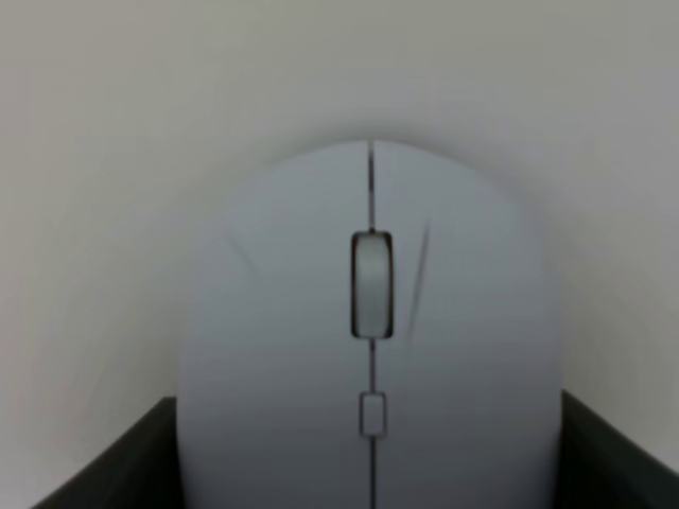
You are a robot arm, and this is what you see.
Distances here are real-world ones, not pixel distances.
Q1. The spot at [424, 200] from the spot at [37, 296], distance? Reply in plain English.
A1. Roughly 0.071 m in a straight line.

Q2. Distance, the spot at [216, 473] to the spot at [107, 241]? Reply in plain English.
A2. Around 0.045 m.

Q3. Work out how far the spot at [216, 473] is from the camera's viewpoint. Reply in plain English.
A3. The camera is 0.100 m from the spot at [216, 473].

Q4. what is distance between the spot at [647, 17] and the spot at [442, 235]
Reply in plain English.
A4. About 0.057 m.

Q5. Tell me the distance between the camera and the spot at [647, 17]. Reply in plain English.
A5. 0.116 m, roughly.

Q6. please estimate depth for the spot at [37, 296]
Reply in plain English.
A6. Approximately 0.116 m.

